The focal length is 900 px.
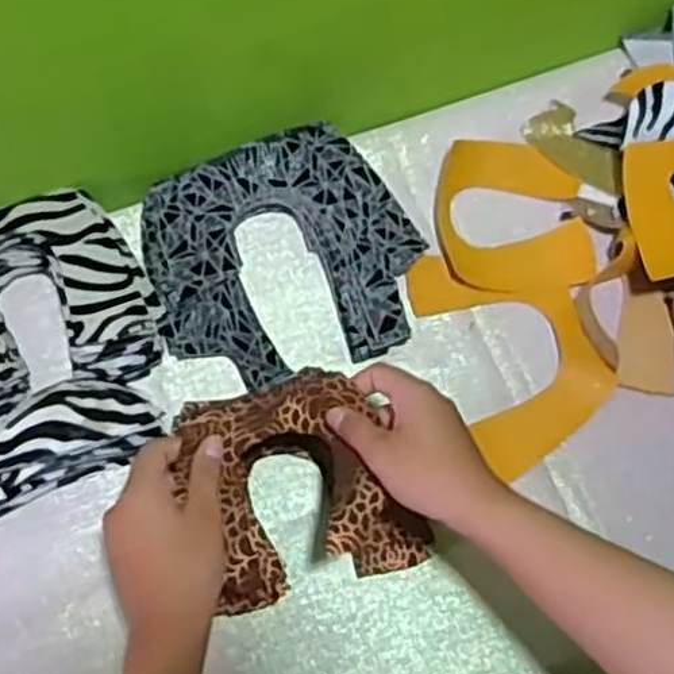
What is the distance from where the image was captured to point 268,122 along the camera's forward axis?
68.5 centimetres

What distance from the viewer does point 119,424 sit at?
586 mm

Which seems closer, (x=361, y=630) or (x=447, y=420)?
(x=447, y=420)

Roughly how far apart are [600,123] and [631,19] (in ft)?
0.28

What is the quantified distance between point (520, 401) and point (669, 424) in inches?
4.20

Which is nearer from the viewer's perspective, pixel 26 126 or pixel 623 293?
pixel 26 126

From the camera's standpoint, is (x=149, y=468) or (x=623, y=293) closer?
(x=149, y=468)

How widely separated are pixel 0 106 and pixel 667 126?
0.50m

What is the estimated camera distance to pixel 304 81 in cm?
67.7

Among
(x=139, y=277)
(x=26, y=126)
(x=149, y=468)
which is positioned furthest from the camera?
(x=139, y=277)

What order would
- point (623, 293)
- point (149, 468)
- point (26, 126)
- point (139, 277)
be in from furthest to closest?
point (623, 293) > point (139, 277) > point (26, 126) > point (149, 468)

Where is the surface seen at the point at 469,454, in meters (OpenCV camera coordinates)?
(0.077, 0.069, 0.528)

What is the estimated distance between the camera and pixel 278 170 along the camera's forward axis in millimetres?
685

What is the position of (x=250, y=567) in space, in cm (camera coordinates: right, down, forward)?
(-5.2, 13.7, 52.6)

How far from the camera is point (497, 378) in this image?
0.68 metres

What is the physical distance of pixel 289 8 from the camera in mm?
626

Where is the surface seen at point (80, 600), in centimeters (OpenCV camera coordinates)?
(-17.9, 18.4, 61.1)

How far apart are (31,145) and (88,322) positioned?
0.404 feet

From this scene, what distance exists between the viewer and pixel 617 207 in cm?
71.1

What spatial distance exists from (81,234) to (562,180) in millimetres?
377

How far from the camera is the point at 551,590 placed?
1.570 ft

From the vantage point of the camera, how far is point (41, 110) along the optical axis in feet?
1.88

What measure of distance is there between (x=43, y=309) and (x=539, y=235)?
391 millimetres
